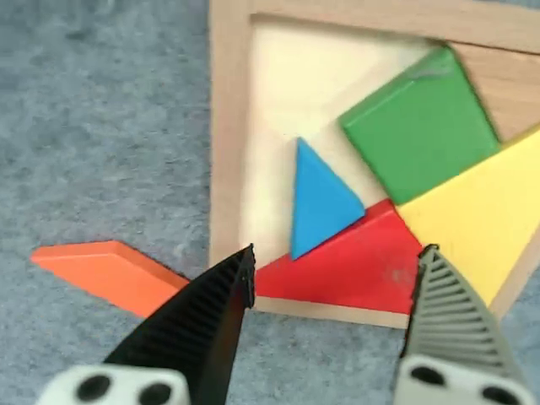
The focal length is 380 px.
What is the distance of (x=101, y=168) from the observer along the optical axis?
0.137 meters

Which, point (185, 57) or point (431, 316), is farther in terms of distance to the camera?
point (185, 57)

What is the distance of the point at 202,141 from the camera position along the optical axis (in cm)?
12.9

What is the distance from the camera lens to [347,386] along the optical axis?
19.9cm

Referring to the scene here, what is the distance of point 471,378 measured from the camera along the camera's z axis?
0.231 feet

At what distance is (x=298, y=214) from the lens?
134mm

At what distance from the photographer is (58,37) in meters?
0.113

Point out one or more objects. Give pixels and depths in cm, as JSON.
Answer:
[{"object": "carpet", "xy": [84, 101], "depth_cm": 12.4}, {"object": "green square", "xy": [422, 126], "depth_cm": 11.3}, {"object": "blue triangle", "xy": [321, 203], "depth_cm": 13.1}, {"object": "tray", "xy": [223, 126], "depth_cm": 12.0}, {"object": "red triangle", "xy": [337, 286], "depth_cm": 14.9}]

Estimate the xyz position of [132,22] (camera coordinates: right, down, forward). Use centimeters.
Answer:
(-3.9, -5.2, 11.0)

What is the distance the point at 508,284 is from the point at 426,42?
0.099 metres

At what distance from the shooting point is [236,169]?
0.130 meters

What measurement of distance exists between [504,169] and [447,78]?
1.47 inches

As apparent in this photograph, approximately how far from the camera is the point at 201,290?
4.15 inches

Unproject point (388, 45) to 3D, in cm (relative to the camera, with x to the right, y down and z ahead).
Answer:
(3.3, -4.4, 10.7)

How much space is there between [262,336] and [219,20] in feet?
0.454

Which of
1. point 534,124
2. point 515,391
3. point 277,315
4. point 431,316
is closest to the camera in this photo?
point 515,391

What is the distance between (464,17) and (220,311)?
99 mm

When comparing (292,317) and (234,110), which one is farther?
(292,317)
